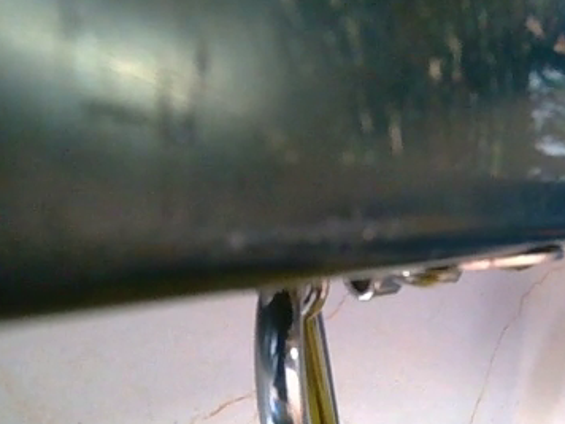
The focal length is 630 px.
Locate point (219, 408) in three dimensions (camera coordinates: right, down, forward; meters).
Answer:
(-0.014, 0.046, 0.143)

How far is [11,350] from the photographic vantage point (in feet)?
0.35

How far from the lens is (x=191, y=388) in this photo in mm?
136

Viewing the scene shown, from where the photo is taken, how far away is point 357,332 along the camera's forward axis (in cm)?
18.3

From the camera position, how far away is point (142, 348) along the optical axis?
0.418 ft

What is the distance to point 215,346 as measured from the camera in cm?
14.2

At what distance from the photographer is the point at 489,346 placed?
0.845 feet

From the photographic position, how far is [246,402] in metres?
0.15

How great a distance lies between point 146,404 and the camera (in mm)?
128

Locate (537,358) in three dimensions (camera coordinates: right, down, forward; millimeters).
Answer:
(130, 74, 303)

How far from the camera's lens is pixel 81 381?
117mm

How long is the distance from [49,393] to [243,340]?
4.8 centimetres

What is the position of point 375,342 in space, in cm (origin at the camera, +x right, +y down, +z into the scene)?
(2.9, 4.0, 19.0)

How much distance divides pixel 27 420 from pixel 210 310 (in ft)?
0.15
